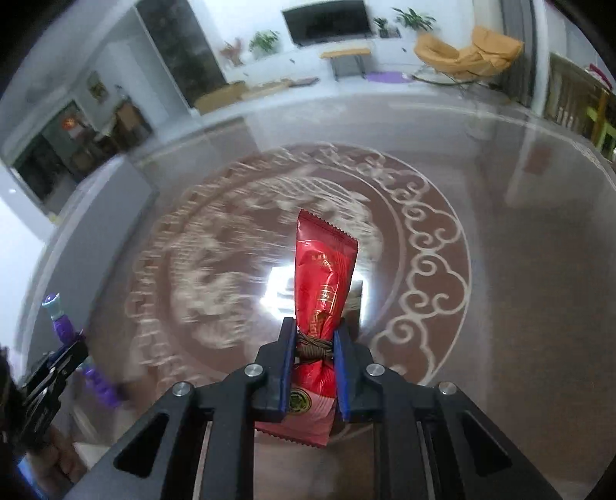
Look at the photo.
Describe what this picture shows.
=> A black gripper with blue-edged fingers holds a shiny red packet over a glossy brown surface with a pale ornate circular design, with a living area containing a TV, plants and a tan chair in the background.
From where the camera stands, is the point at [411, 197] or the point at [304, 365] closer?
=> the point at [304, 365]
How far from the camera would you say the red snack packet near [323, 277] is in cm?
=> 11.3 cm
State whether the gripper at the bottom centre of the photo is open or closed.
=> The gripper is mostly closed, with its fingers around a red packet.
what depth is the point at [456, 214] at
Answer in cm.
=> 16.9 cm
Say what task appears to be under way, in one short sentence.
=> The gripper seems to be picking up or moving a red packet over a glossy brown surface.
